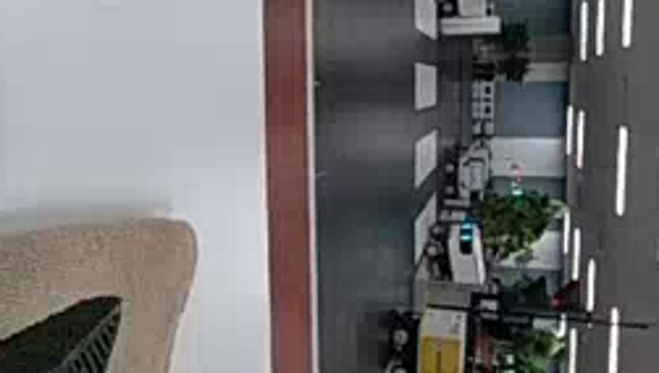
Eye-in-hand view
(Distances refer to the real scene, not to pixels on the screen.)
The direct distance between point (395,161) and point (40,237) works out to 531.1 cm.
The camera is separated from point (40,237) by 28.5 cm.
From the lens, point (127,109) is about 35.3 cm away.
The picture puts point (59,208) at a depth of 30.9 cm.
